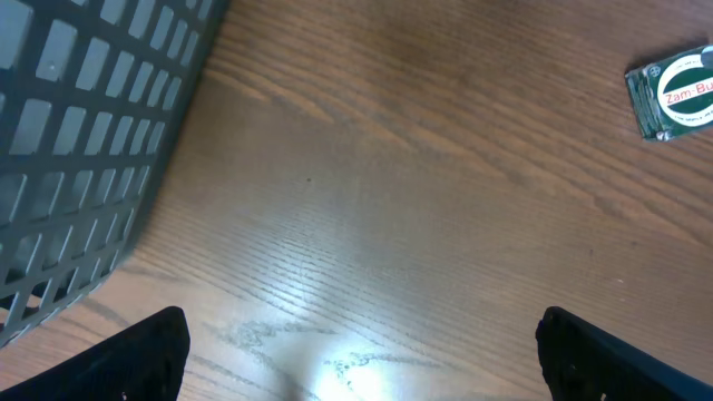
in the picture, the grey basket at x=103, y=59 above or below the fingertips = above
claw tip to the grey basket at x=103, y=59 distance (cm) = 18.9
